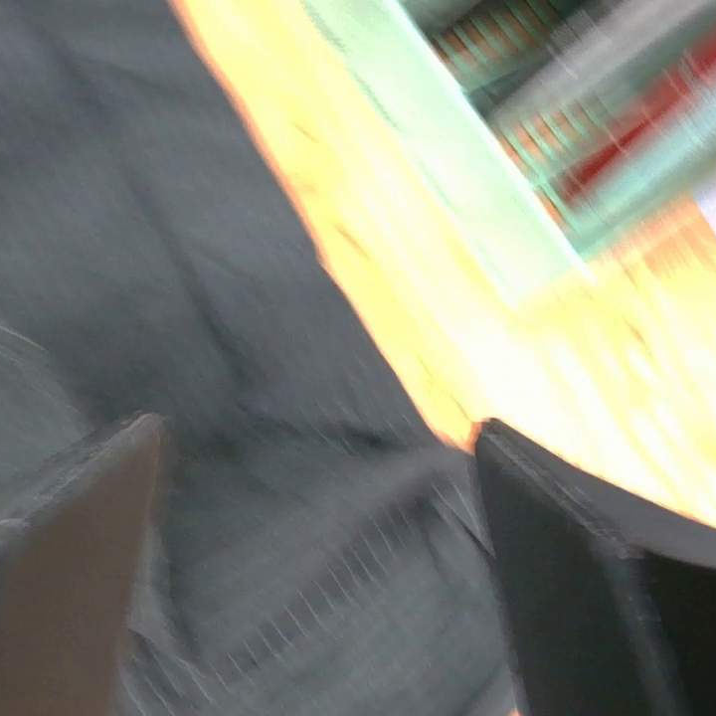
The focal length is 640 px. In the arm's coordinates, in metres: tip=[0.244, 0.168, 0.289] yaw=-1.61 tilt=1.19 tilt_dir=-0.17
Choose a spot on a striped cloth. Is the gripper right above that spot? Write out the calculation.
Striped cloth: at (319, 598)
Spot straight below the gripper: (187, 502)
Error right in the picture ~ 0.086 m
Error up in the picture ~ -0.059 m
Picture right, in the arm's axes = (cos(yaw), sin(yaw)) = (cos(-1.61), sin(-1.61)) = (-0.039, -0.999)
Picture up, in the arm's axes = (-sin(yaw), cos(yaw)) = (0.999, -0.039)
Move = error right * picture right + error up * picture up = 0.086 * (-0.039, -0.999) + (-0.059) * (0.999, -0.039) = (-0.062, -0.084) m
Goal = tip + move = (0.244, 0.168) + (-0.062, -0.084) = (0.182, 0.084) m
Distance to move = sqrt((-0.062)**2 + (-0.084)**2) = 0.104 m
Lined up (within 0.02 m)? 0.104 >= 0.02, so no
